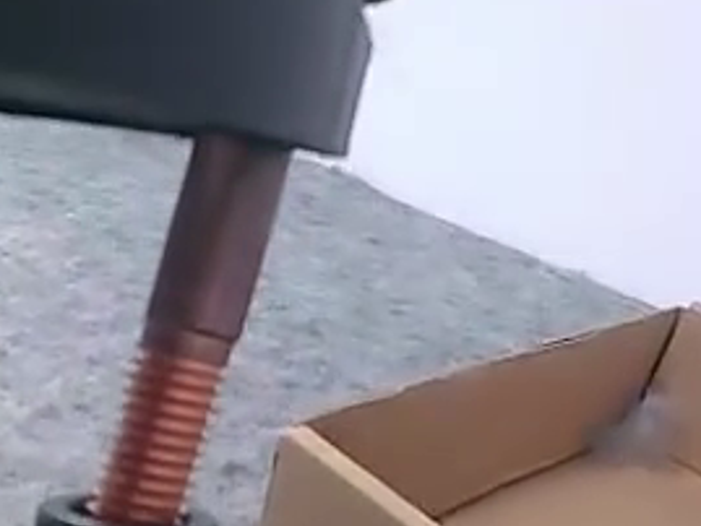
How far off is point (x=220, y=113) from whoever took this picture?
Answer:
8.5 cm
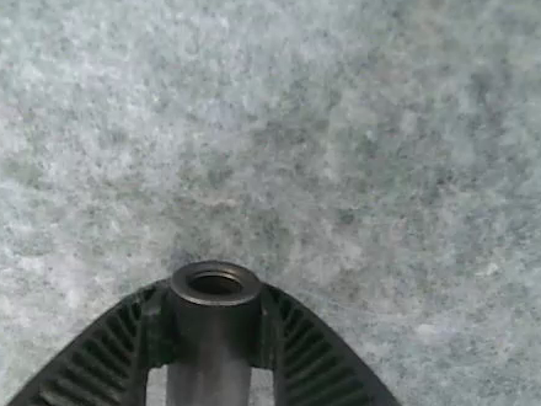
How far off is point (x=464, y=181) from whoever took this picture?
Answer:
12.4 cm
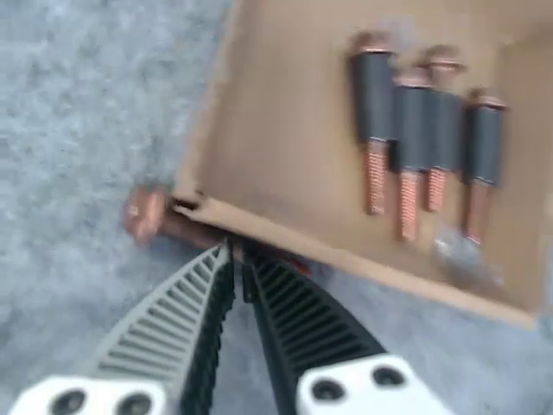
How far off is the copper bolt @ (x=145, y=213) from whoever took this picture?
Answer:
12.0 cm
